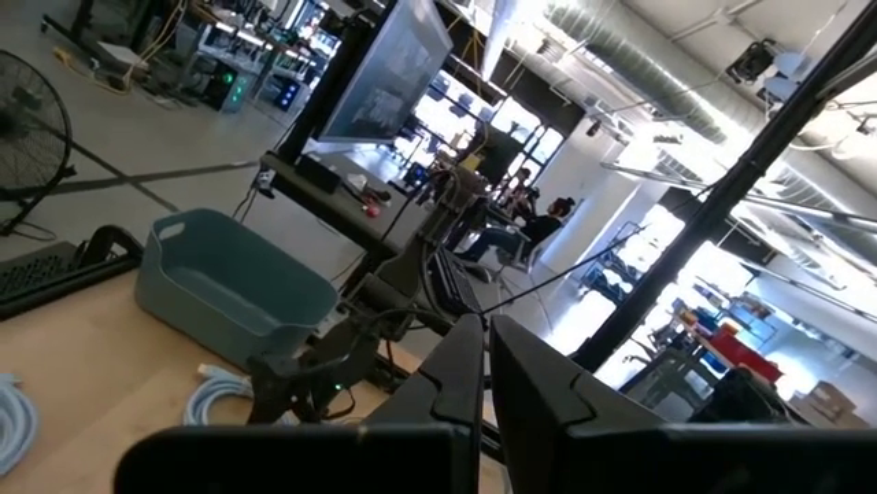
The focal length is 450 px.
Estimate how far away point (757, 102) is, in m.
3.799
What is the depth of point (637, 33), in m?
3.911
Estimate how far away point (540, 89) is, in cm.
527.2
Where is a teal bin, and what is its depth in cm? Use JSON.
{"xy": [224, 286], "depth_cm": 75.7}
